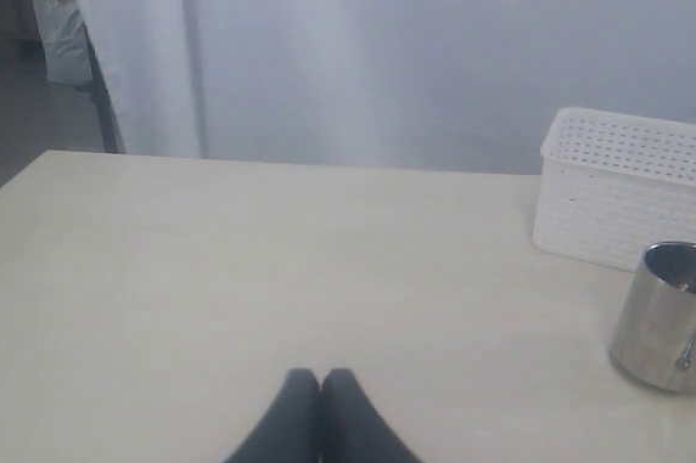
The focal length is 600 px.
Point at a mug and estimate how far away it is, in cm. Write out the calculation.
Location: (667, 316)
Edges: (662, 242), (662, 390)
Apparent span = 390 − 242 = 148 px
Actual span ≈ 9.8 cm
Depth = focal length × actual span / apparent span = 600 × 9.8 / 148 = 39.7 cm
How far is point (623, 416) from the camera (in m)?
0.385
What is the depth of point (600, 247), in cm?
53.3
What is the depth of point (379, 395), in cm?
39.5
